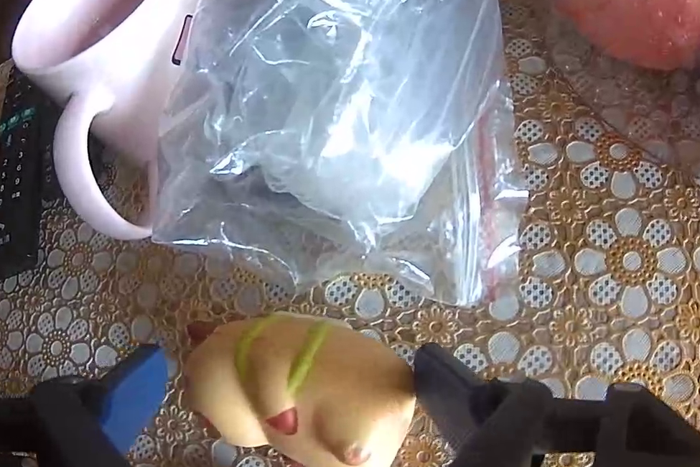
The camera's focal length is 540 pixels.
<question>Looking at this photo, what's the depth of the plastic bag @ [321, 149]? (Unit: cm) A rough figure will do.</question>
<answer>It's about 15 centimetres away.</answer>
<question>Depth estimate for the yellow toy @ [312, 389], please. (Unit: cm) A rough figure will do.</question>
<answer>Its depth is about 13 centimetres.</answer>
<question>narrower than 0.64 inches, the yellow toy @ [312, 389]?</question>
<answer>no</answer>
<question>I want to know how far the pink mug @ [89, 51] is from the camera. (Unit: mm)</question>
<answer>Looks like 166 millimetres.</answer>
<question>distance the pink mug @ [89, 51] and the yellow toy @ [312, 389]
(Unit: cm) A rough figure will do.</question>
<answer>My estimate is 13 centimetres.</answer>
